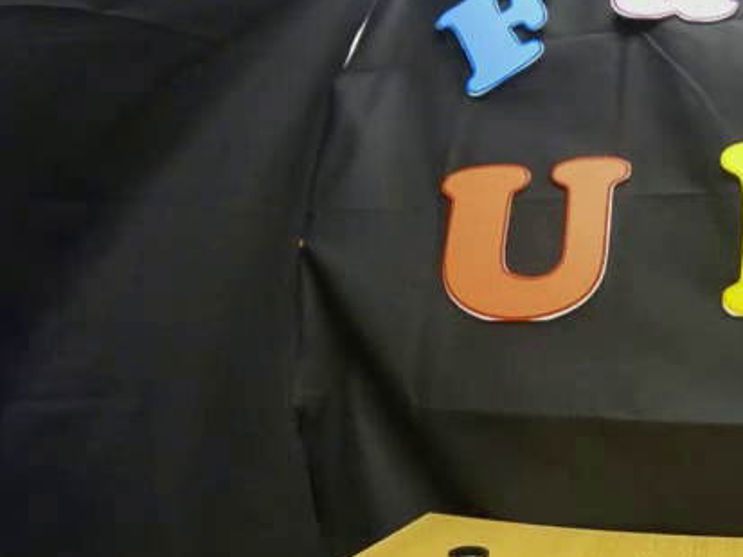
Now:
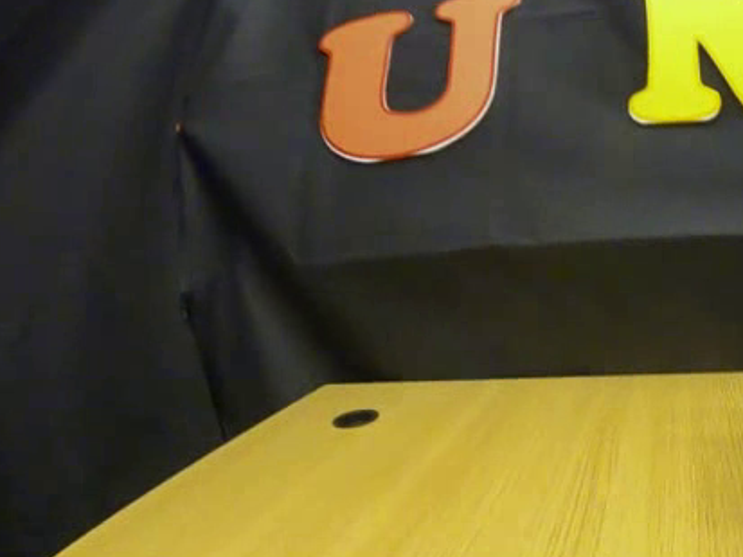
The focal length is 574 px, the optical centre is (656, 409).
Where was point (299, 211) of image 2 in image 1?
[418, 353]
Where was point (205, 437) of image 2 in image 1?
[313, 545]
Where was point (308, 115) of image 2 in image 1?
[430, 260]
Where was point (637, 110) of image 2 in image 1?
[730, 302]
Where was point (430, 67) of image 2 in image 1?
[547, 232]
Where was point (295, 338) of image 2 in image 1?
[402, 466]
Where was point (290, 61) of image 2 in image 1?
[412, 196]
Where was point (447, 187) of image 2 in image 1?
[558, 355]
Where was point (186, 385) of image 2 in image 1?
[293, 491]
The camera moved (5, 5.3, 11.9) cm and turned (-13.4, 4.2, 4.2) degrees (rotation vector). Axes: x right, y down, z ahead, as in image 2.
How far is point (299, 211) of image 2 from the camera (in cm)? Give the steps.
Same point in image 1: (418, 353)
Lens distortion: too large to triangulate
Depth ~ 62.1 cm
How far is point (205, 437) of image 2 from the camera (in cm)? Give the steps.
Same point in image 1: (313, 545)
Lens distortion: too large to triangulate
Depth ~ 68.3 cm
